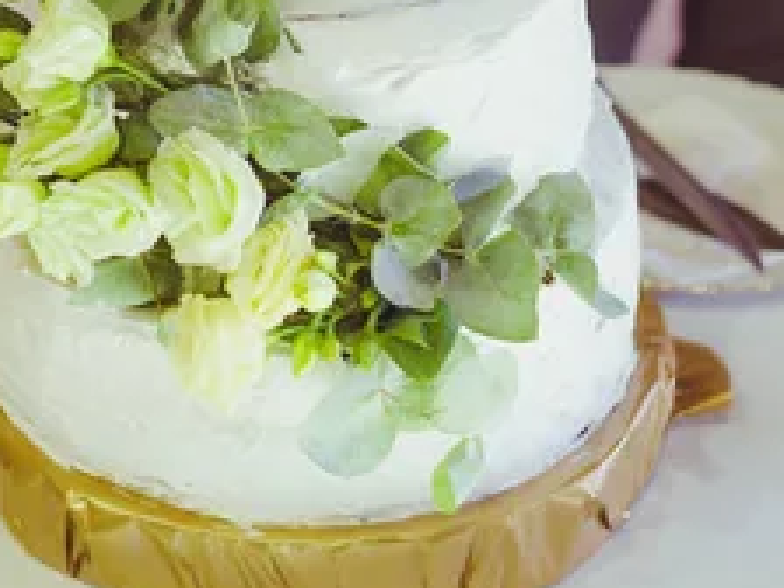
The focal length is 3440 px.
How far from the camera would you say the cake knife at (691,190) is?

1.6 m

